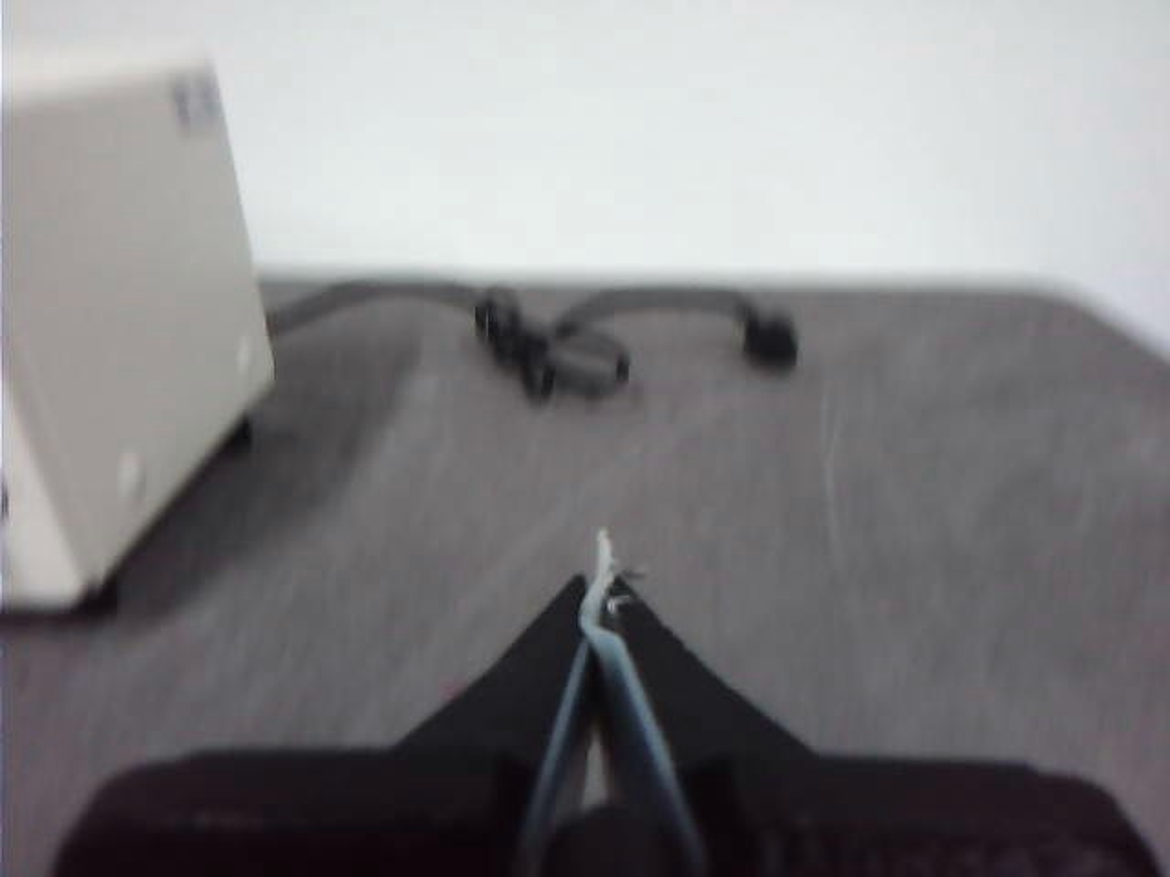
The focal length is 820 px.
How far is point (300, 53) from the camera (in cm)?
67.8
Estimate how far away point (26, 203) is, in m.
0.262
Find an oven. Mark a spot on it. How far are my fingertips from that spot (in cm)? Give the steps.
Where the fingertips would meet: at (598, 594), depth ≈ 13.4 cm
Oven: at (110, 311), depth ≈ 30.7 cm
Forward = object depth - fingertip depth = 30.7 - 13.4 = 17.3 cm
Right of the fingertips ≈ -18.1 cm
Down from the fingertips ≈ -7.2 cm
Total distance = sqrt(forward^2 + right^2 + down^2) = sqrt(17.3^2 + (-18.1)^2 + (-7.2)^2) = 26.1 cm
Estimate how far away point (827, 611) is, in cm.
34.0
